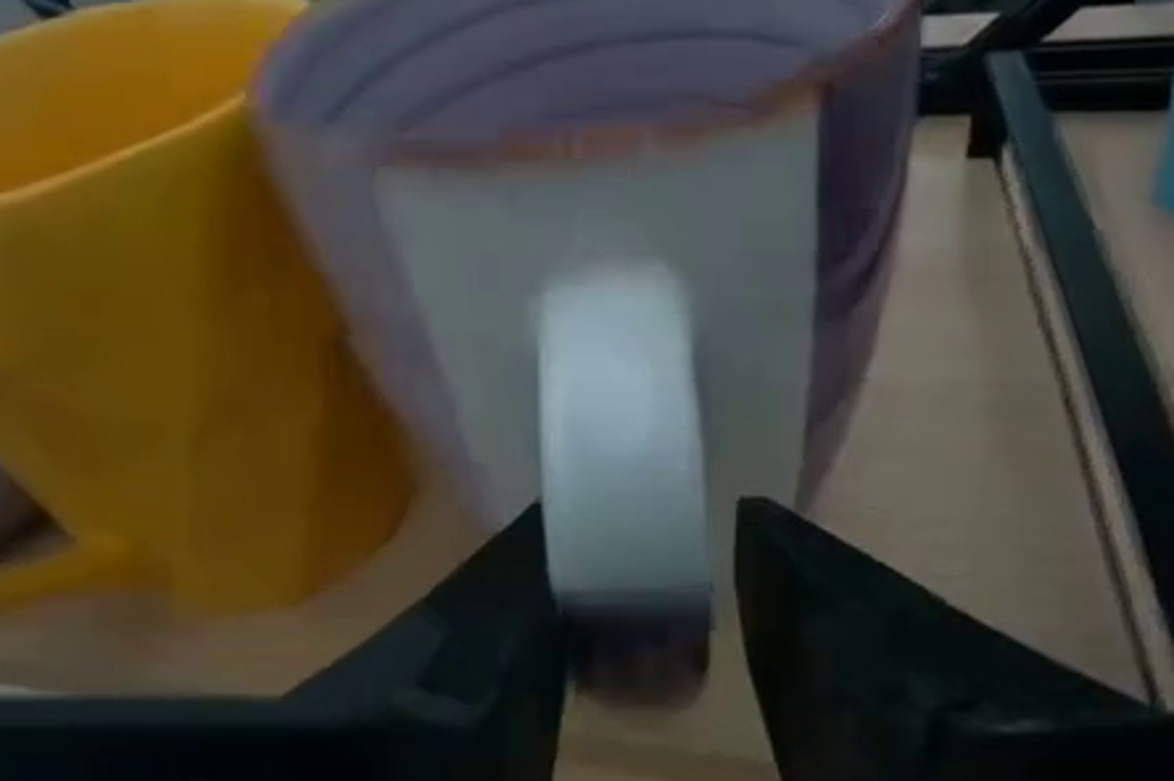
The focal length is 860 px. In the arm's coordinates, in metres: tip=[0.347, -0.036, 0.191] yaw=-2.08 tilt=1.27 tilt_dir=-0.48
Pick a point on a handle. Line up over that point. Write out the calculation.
Handle: at (623, 452)
Going straight down, the gripper lands at: (667, 545)
Gap right in the image ≈ -0.003 m
Gap up in the image ≈ -0.014 m, ignoring height (the point only appears above the landing spot because of the viewpoint)
Image right, in the arm's axes = (cos(yaw), sin(yaw)) = (cos(-2.08), sin(-2.08)) = (-0.487, -0.873)
Image up, in the arm's axes = (-sin(yaw), cos(yaw)) = (0.873, -0.487)
Move = gap right × image right + gap up × image up = -0.003 × (-0.487, -0.873) + (-0.014) × (0.873, -0.487) = (-0.011, 0.009) m
Target = tip + move = (0.347, -0.036) + (-0.011, 0.009) = (0.336, -0.027) m
Distance to move = √((-0.011)² + 0.009²) = 0.014 m
Lined up before moving (within 0.02 m)? 0.014 < 0.02, so yes
